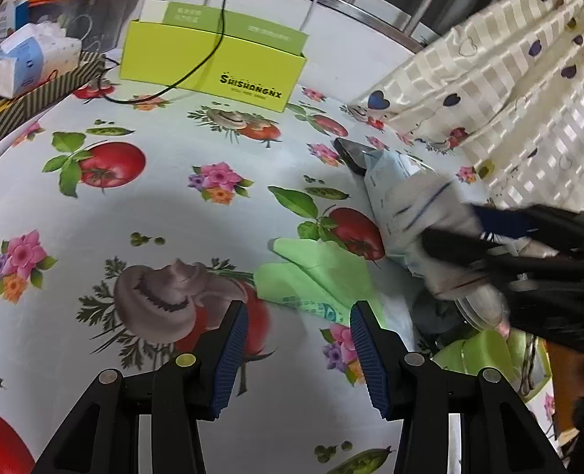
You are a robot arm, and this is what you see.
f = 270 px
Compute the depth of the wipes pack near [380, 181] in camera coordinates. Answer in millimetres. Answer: 281 mm
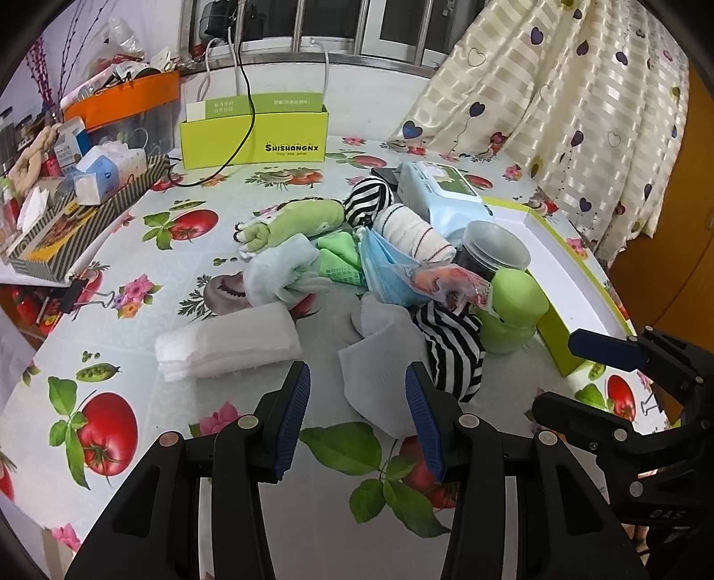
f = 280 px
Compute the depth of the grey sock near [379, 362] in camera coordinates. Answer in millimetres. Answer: 156 mm
